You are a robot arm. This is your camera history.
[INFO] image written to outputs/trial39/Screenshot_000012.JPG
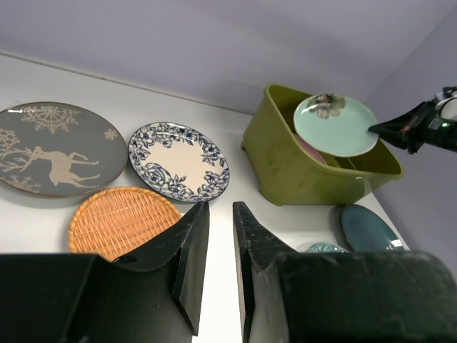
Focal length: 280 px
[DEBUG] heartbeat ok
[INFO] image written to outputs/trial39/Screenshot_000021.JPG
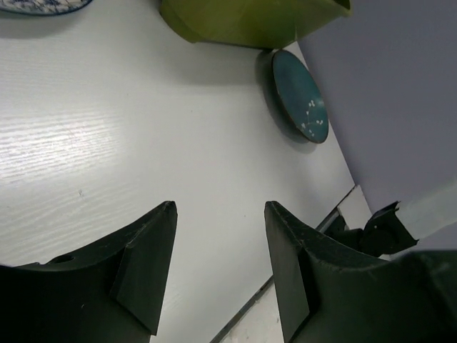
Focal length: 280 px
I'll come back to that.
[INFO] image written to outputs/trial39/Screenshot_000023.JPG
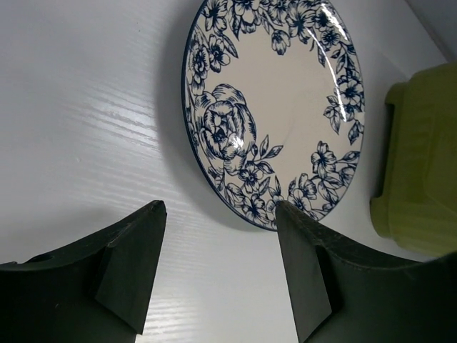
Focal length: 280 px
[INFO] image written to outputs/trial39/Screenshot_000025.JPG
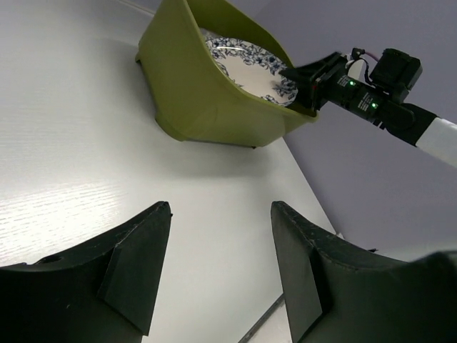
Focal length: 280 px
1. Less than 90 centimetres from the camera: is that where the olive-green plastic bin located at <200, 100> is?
Yes
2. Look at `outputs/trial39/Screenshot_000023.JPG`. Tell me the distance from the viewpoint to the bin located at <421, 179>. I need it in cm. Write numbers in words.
Thirty-one centimetres
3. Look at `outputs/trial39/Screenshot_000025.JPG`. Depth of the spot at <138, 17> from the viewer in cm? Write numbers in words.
Sixty centimetres
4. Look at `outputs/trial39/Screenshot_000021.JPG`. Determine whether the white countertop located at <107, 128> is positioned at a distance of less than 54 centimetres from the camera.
Yes
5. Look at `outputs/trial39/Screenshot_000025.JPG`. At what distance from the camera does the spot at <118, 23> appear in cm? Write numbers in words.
Fifty-four centimetres
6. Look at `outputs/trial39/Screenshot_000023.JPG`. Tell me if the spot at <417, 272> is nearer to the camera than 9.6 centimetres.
Yes
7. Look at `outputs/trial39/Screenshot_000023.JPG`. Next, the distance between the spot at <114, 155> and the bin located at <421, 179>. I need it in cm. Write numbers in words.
Thirty-two centimetres
